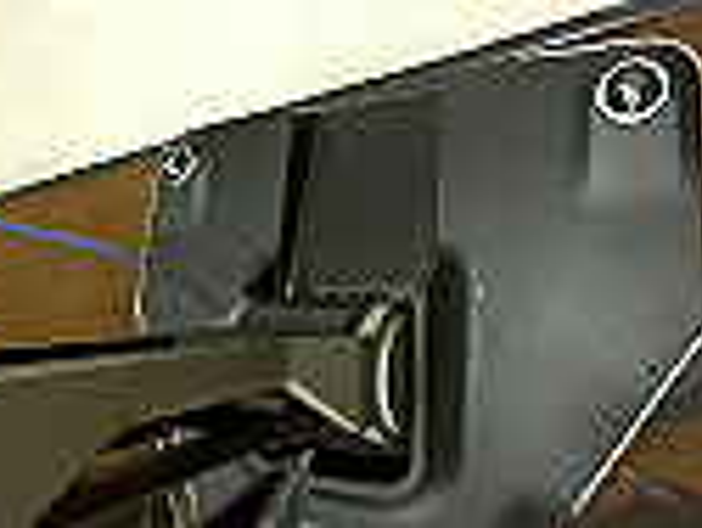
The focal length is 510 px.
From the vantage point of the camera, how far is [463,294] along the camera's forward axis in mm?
456

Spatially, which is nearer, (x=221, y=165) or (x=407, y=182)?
(x=407, y=182)

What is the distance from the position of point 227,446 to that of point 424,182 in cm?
34.0

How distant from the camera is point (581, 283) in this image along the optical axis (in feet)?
1.352

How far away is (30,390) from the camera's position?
0.197 metres

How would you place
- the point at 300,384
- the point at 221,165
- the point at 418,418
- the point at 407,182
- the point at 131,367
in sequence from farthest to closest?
the point at 221,165, the point at 407,182, the point at 418,418, the point at 300,384, the point at 131,367

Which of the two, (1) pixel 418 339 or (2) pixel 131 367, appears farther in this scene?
(1) pixel 418 339

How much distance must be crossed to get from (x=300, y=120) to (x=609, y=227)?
37.3 cm

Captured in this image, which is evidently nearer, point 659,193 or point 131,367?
point 131,367

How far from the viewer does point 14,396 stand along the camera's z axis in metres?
0.191

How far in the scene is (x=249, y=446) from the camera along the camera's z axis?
32.6cm

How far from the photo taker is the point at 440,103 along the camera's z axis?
557 mm

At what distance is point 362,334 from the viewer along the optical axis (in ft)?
1.316

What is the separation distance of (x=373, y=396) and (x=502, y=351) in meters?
0.121

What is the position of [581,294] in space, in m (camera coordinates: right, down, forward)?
(0.192, 0.026, 0.411)

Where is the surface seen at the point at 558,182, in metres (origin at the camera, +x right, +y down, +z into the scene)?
(0.183, -0.072, 0.435)

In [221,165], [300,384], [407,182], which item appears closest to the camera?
[300,384]

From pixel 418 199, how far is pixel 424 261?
0.229ft

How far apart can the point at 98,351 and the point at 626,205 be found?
39.6cm

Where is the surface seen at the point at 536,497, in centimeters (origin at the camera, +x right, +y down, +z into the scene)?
(14.9, 18.8, 39.9)

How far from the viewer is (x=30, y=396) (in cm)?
19.7

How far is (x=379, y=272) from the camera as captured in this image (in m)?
0.541

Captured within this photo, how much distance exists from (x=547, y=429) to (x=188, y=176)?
518 mm
